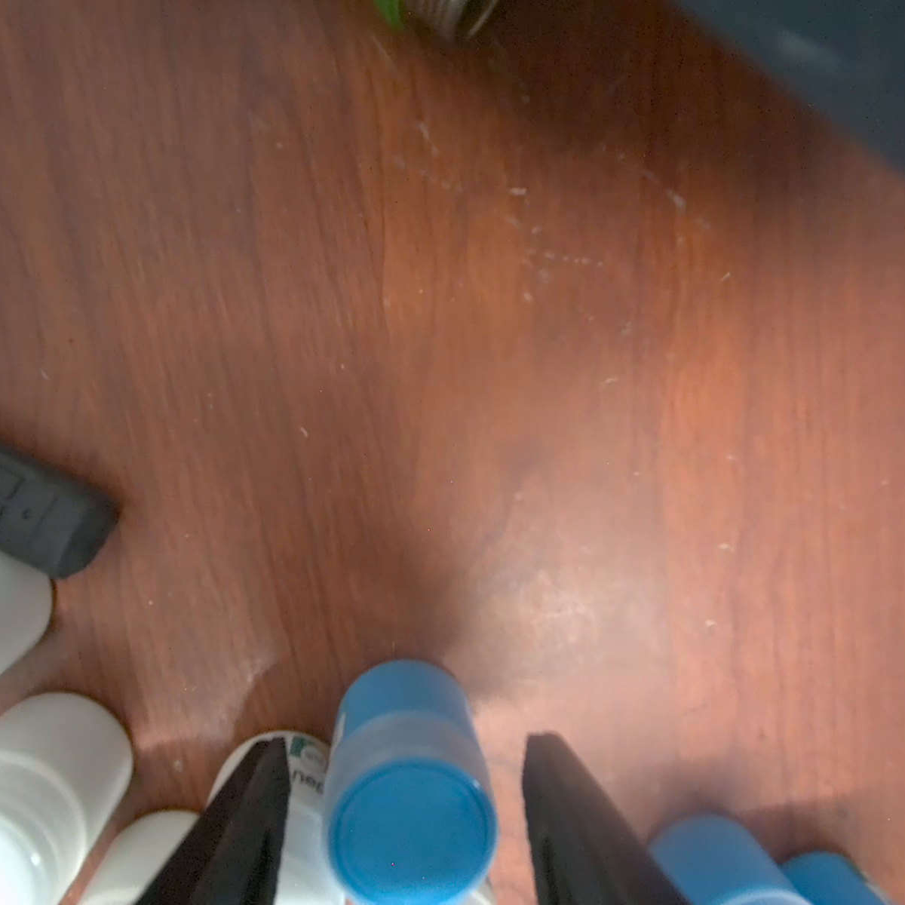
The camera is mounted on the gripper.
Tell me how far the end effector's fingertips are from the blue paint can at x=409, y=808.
0.8 cm
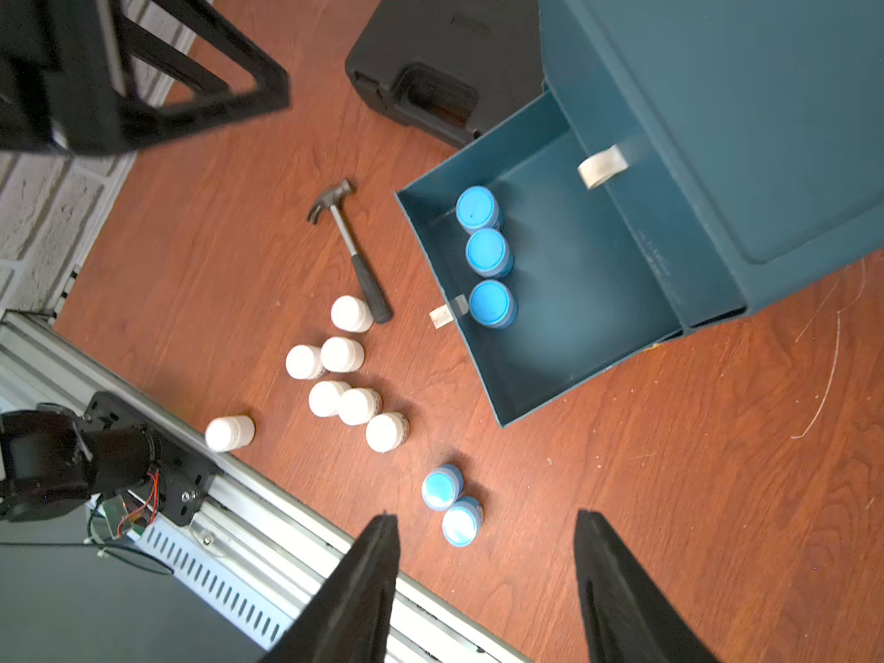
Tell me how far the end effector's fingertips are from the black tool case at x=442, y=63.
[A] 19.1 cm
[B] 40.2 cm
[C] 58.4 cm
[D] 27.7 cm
B
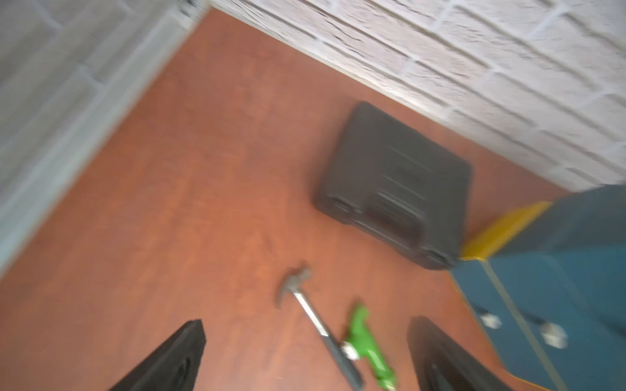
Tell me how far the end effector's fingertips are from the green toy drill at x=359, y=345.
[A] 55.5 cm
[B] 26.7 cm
B
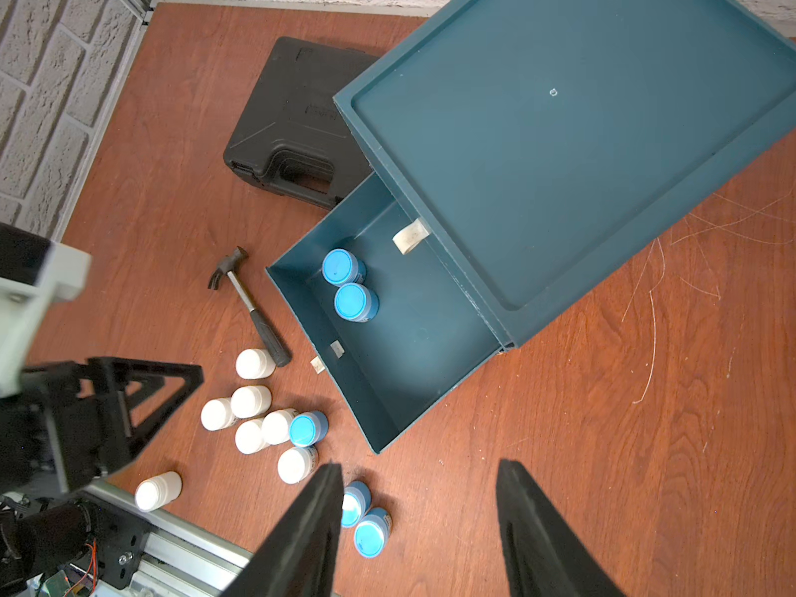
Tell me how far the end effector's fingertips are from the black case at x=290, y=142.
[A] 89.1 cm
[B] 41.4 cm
B
